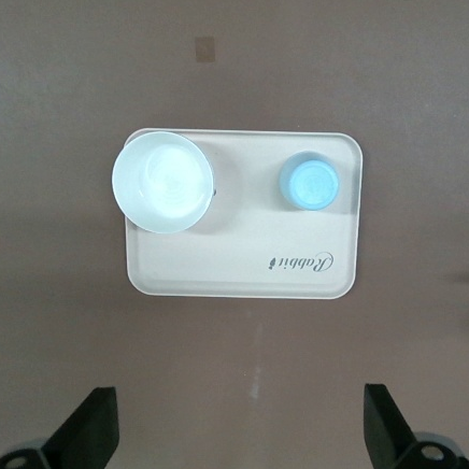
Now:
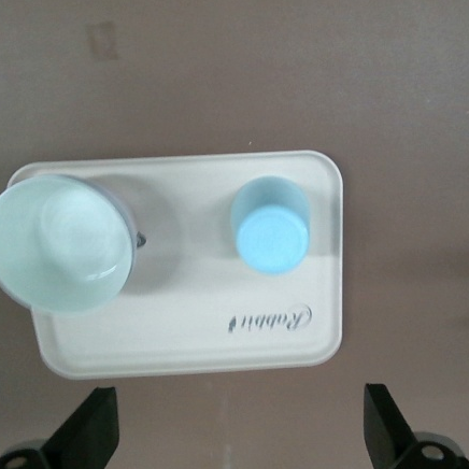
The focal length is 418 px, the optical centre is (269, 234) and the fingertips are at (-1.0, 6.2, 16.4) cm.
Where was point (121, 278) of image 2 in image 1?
[197, 214]
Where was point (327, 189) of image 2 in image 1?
[351, 163]
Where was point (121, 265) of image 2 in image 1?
[198, 205]
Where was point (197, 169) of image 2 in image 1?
[259, 141]
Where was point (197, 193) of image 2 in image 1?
[257, 159]
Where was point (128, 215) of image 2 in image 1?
[209, 169]
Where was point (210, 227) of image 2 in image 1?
[264, 186]
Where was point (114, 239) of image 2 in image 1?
[196, 186]
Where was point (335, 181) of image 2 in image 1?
[357, 157]
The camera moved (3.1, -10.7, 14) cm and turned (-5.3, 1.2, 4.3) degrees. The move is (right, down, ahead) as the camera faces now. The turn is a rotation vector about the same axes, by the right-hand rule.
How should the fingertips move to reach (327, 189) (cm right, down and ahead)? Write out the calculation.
Match in image 1: (351, 163)
Lens distortion: small
Without the rotation = (351, 163) rotated by (5.3, -1.2, -4.3) degrees = (336, 117)
Shift in y = 117 - 189 = -72 px
Pixels from centre = 117 - 234 = -117 px
Depth = (focal length * move down - pixels from centre * move ahead) / shift = (418 * (-10.7) - (-117) * 14) / (-72) = (-4472.6 - (-1638)) / (-72) = -2834.6 / (-72) = 39.4 cm
Right of the camera = (x - centre x) * depth / focal length = (327 - 269) * 39.4 / 418 = 5.5 cm
Down from the camera = (y - centre y) * depth / focal length = (189 - 234) * 39.4 / 418 = -4.2 cm
From the fingertips = (right, down, depth) - fingertips = (5.5, -4.2, 39.4) - (-1.0, 6.2, 16.4) = (6.5, -10.4, 23.0) cm
If I closed now, would that point be between the fingertips? no
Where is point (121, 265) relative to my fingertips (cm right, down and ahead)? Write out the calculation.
Match in image 1: (198, 205)
Lens distortion: small
Without the rotation = (198, 205) rotated by (5.3, -1.2, -4.3) degrees = (185, 171)
Shift in y = 171 - 265 = -94 px
Pixels from centre = 171 - 234 = -63 px
Depth = (focal length * move down - pixels from centre * move ahead) / shift = (418 * (-10.7) - (-63) * 14) / (-94) = (-4472.6 - (-882)) / (-94) = -3590.6 / (-94) = 38.2 cm
Right of the camera = (x - centre x) * depth / focal length = (121 - 269) * 38.2 / 418 = -13.5 cm
Down from the camera = (y - centre y) * depth / focal length = (265 - 234) * 38.2 / 418 = 2.8 cm
From the fingertips = (right, down, depth) - fingertips = (-13.5, 2.8, 38.2) - (-1.0, 6.2, 16.4) = (-12.5, -3.4, 21.8) cm
If I closed now, would that point be between the fingertips? no
